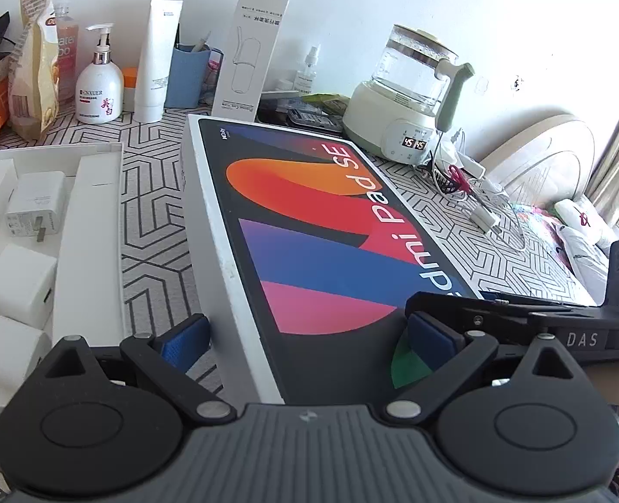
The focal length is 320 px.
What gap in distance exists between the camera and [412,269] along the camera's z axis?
0.18 m

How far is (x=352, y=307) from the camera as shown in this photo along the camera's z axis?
0.15 metres

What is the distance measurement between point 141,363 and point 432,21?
81.2cm

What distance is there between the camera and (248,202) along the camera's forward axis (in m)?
0.17

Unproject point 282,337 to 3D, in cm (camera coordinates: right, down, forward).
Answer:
(-1.0, 3.3, 12.2)

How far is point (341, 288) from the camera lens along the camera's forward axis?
0.494 ft

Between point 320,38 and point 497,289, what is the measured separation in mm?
535

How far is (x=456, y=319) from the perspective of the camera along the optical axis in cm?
13.7

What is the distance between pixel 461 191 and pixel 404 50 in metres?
0.28

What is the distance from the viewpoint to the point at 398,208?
0.22 m

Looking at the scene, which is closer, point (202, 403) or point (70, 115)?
point (202, 403)

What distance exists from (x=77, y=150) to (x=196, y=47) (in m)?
0.29

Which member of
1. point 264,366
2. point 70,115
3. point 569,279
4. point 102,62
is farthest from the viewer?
point 569,279

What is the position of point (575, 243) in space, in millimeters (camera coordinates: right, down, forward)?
(1117, -22, 1019)

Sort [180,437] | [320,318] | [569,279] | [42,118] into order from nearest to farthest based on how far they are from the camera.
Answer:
[180,437] → [320,318] → [42,118] → [569,279]

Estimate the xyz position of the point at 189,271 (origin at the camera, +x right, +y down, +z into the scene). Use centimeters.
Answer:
(-9.6, 1.6, 24.6)

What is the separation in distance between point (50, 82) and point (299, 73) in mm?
443

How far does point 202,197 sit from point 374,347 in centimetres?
10.9

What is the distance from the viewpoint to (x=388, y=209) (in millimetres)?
217

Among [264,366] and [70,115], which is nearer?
[264,366]

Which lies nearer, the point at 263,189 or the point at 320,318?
the point at 320,318

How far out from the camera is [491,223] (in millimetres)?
465

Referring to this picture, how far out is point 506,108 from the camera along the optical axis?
85.6cm
